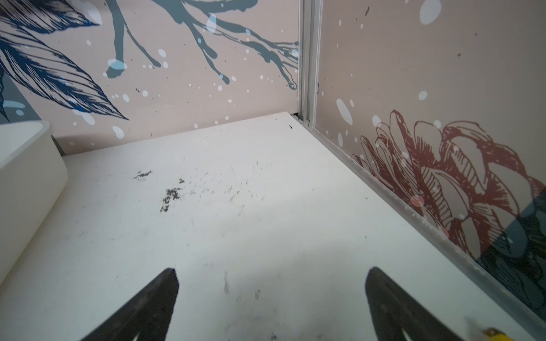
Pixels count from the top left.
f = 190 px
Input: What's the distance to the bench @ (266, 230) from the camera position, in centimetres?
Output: 23.4 cm
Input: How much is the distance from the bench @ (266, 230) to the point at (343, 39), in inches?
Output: 13.5 in
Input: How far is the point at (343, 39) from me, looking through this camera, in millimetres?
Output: 352 mm
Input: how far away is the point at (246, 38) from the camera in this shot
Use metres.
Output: 0.423 m
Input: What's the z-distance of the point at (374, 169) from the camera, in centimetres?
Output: 35.7 cm
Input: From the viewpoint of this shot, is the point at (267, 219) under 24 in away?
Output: yes
